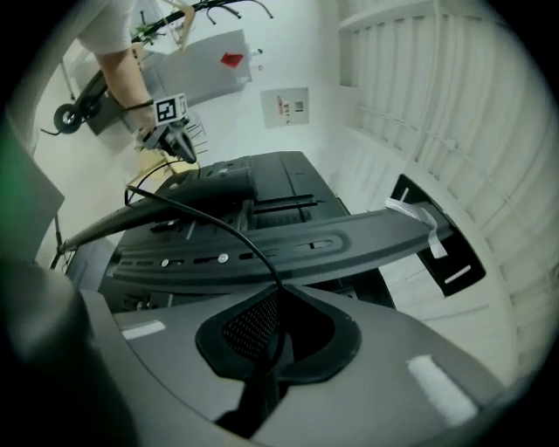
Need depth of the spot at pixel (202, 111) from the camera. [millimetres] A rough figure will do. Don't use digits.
one thousand two hundred four millimetres
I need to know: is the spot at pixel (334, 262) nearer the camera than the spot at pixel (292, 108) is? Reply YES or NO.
YES
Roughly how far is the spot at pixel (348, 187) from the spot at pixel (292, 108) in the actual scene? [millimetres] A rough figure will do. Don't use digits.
one thousand six hundred forty-seven millimetres
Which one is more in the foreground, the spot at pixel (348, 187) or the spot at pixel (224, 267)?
the spot at pixel (224, 267)
